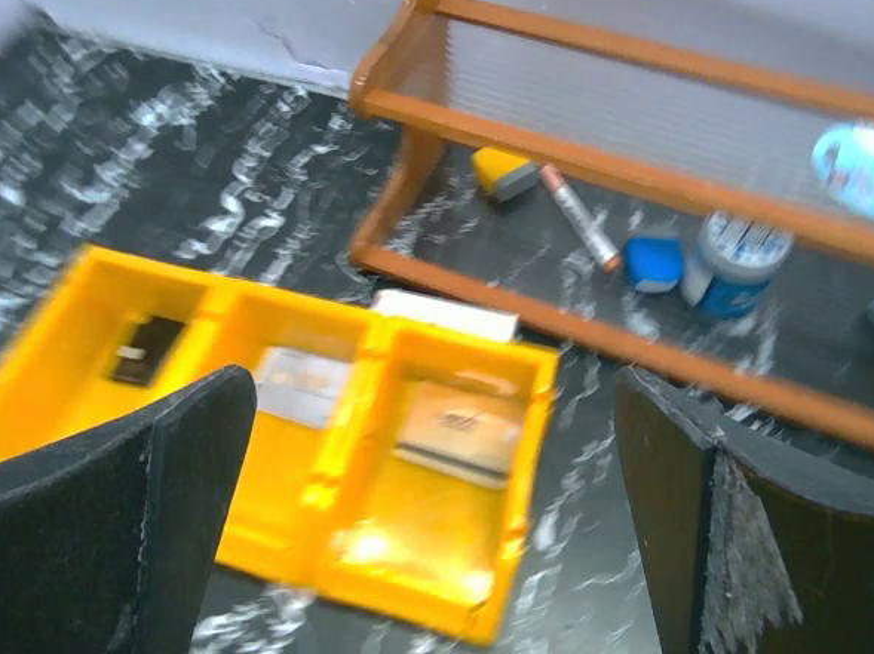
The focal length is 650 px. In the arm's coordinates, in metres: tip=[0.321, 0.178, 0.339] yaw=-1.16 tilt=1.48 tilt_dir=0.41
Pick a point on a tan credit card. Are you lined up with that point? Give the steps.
Tan credit card: at (463, 424)
Spot straight below the gripper: (473, 604)
Gap right in the picture ≈ -0.005 m
Gap up in the picture ≈ 0.127 m
Picture right, in the arm's axes = (cos(yaw), sin(yaw)) = (cos(-1.16), sin(-1.16)) = (0.399, -0.917)
Picture up, in the arm's axes = (-sin(yaw), cos(yaw)) = (0.917, 0.399)
Move = gap right × picture right + gap up × picture up = -0.005 × (0.399, -0.917) + 0.127 × (0.917, 0.399) = (0.114, 0.055) m
Goal = tip + move = (0.321, 0.178) + (0.114, 0.055) = (0.435, 0.233) m
Distance to move = √(0.114² + 0.055²) = 0.127 m
Lined up (within 0.02 m)? 0.127 ≥ 0.02, so no
